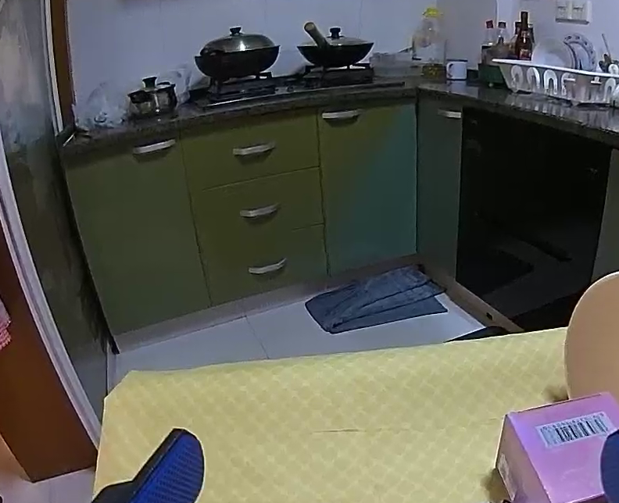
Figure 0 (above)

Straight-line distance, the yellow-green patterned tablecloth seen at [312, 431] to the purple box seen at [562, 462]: 0.174 meters.
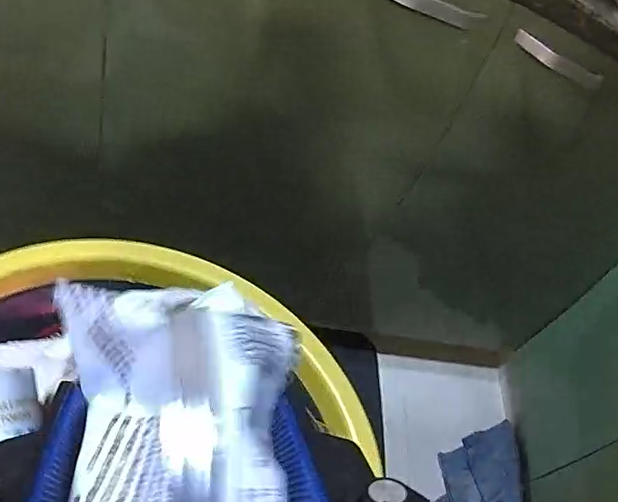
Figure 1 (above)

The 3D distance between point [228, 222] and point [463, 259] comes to 0.388 meters.
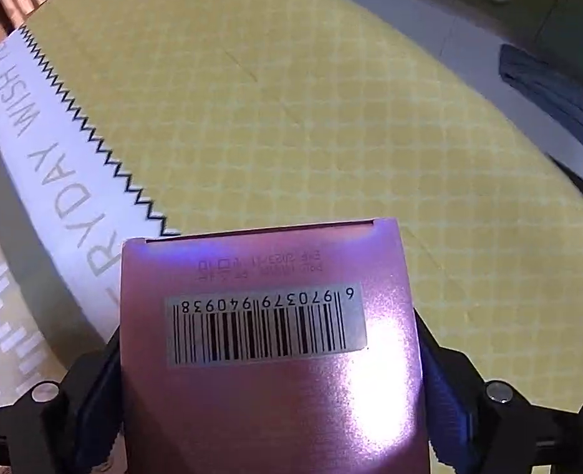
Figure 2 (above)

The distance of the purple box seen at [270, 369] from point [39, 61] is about 0.220 meters.
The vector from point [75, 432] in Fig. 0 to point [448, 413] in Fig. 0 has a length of 1.136 meters.
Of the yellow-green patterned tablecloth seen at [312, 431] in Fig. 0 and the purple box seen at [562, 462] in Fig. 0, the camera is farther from the yellow-green patterned tablecloth.
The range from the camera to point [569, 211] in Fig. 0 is 1.132 meters.
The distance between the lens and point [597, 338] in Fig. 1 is 0.855 meters.
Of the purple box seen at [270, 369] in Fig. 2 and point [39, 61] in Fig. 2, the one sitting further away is point [39, 61] in Fig. 2.
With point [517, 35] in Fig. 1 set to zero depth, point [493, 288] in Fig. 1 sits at 0.391 meters.
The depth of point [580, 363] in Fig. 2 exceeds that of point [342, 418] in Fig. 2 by 0.042 meters.
